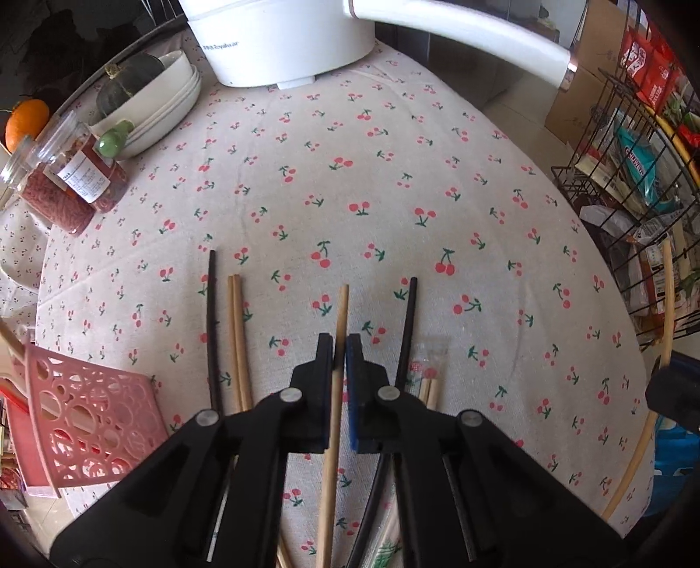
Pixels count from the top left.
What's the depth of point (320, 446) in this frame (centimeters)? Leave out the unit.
6.7
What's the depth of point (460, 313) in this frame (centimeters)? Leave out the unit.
13.9
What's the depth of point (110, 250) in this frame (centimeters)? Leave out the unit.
19.1
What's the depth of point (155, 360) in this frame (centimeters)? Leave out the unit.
14.8
